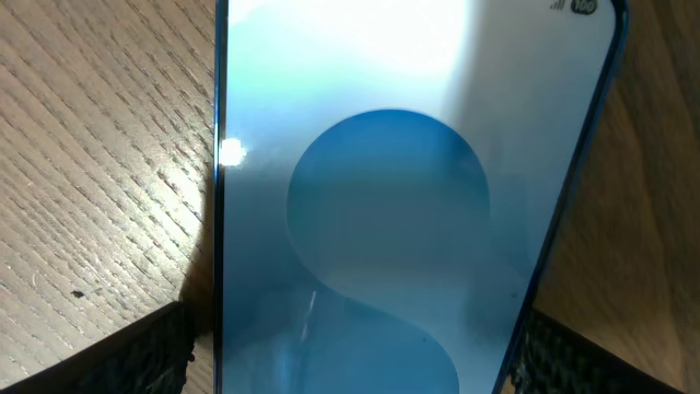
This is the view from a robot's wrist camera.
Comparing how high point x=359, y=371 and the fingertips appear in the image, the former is lower.
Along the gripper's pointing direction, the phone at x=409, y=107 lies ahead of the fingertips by 8mm.
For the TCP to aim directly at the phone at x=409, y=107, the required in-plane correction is 13mm to the right and 55mm up.
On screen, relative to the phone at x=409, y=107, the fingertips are lower.
